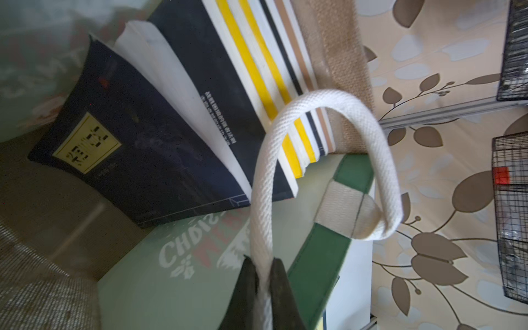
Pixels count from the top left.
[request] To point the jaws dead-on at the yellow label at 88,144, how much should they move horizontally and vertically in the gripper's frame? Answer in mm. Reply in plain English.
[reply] You'd move 153 millimeters to the left and 30 millimeters up.
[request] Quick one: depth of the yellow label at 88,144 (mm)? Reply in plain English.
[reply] 161 millimeters from the camera.
